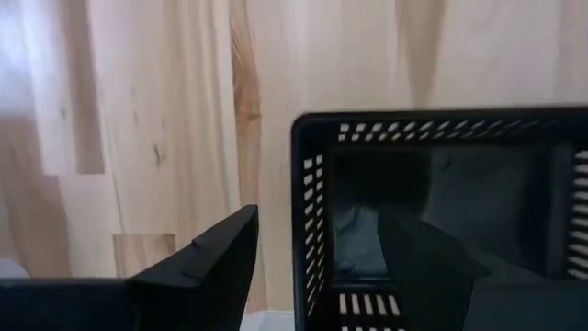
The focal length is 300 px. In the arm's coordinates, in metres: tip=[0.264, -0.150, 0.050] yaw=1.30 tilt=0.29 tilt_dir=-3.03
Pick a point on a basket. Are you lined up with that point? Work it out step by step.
Basket: pixel (441, 192)
Spot straight below the gripper: (325, 192)
Offset right in the image ≈ 0.065 m
Offset up in the image ≈ 0.000 m
Image right, in the arm's axes = (cos(yaw), sin(yaw)) = (cos(1.30), sin(1.30)) = (0.267, 0.964)
Image up, in the arm's axes = (-sin(yaw), cos(yaw)) = (-0.964, 0.267)
Move = offset right * image right + offset up * image up = 0.065 * (0.267, 0.964) + 0.000 * (-0.964, 0.267) = (0.017, 0.063) m
Target = tip + move = (0.264, -0.150) + (0.017, 0.063) = (0.281, -0.087) m
Length of the move = sqrt(0.017^2 + 0.063^2) = 0.065 m
Lined up (within 0.02 m)? 0.065 >= 0.02, so no
